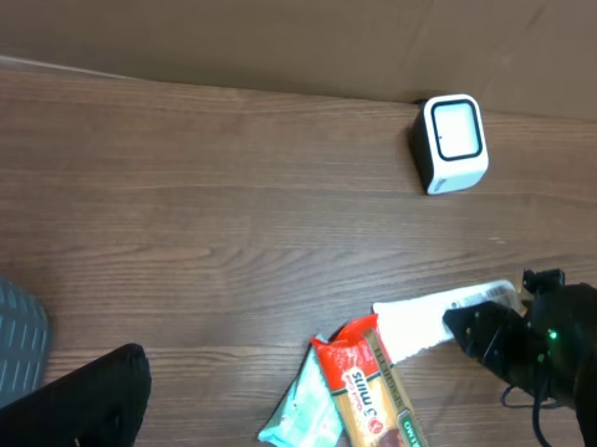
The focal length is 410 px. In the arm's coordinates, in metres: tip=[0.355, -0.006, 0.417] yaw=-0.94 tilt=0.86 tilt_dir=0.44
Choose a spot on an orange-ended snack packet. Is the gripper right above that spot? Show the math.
Orange-ended snack packet: pixel (363, 384)
Going straight down, the gripper lands at: (276, 382)
Error right in the picture ≈ 0.095 m
Error up in the picture ≈ -0.002 m
Picture right, in the arm's axes = (cos(yaw), sin(yaw)) = (cos(-0.94), sin(-0.94)) = (0.590, -0.808)
Picture up, in the arm's axes = (-sin(yaw), cos(yaw)) = (0.808, 0.590)
Move = error right * picture right + error up * picture up = 0.095 * (0.590, -0.808) + (-0.002) * (0.808, 0.590) = (0.054, -0.078) m
Goal = tip + move = (0.355, -0.006) + (0.054, -0.078) = (0.409, -0.084) m
Distance to move = sqrt(0.054^2 + (-0.078)^2) = 0.095 m
Lined up (within 0.02 m)? 0.095 >= 0.02, so no
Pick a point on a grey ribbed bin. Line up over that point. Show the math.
Grey ribbed bin: pixel (1, 317)
Going straight down, the gripper lands at: (276, 382)
Error right in the picture ≈ -0.247 m
Error up in the picture ≈ 0.048 m
Picture right, in the arm's axes = (cos(yaw), sin(yaw)) = (cos(-0.94), sin(-0.94)) = (0.590, -0.808)
Picture up, in the arm's axes = (-sin(yaw), cos(yaw)) = (0.808, 0.590)
Move = error right * picture right + error up * picture up = -0.247 * (0.590, -0.808) + 0.048 * (0.808, 0.590) = (-0.107, 0.228) m
Goal = tip + move = (0.355, -0.006) + (-0.107, 0.228) = (0.248, 0.222) m
Distance to move = sqrt((-0.107)^2 + 0.228^2) = 0.252 m
Lined up before moving (within 0.02 m)? 0.252 >= 0.02, so no
